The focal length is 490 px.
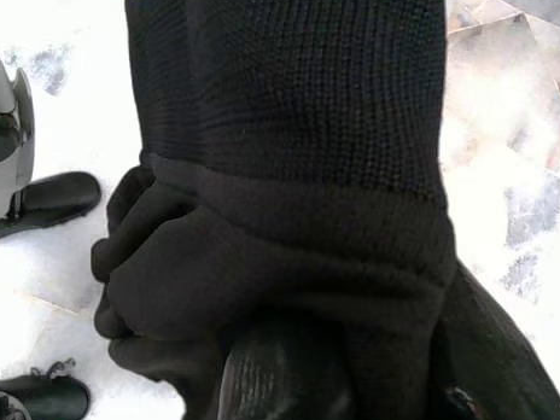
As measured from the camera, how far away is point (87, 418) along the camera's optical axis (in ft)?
2.159

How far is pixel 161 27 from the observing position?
8.5 centimetres

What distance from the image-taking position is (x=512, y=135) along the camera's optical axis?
3.074 feet

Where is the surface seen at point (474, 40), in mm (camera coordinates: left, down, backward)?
(-388, -337, -970)

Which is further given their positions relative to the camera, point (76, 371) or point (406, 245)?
point (76, 371)

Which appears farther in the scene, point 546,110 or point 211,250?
point 546,110

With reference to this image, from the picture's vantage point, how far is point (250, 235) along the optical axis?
0.064 m

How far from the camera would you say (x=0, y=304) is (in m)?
0.663

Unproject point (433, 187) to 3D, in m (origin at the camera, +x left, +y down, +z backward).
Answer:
(-0.019, -0.003, -0.060)

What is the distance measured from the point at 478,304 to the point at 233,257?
33 millimetres

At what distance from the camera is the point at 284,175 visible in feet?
0.201

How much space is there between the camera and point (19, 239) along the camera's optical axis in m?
0.686

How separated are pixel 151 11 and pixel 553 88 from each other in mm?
1090

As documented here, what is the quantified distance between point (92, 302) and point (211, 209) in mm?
680

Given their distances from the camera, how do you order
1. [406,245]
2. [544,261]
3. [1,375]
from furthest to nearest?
[544,261] → [1,375] → [406,245]

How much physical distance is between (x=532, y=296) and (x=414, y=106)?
93.4 cm

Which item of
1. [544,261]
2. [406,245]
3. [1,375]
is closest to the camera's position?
[406,245]

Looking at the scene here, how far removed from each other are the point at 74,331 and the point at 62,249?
0.117 meters

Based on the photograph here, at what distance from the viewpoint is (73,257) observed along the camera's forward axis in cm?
69.6

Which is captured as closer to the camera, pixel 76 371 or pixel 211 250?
pixel 211 250

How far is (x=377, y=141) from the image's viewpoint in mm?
59

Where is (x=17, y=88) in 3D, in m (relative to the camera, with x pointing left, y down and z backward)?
(0.209, -0.097, -0.390)

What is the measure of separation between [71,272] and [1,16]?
0.413 metres
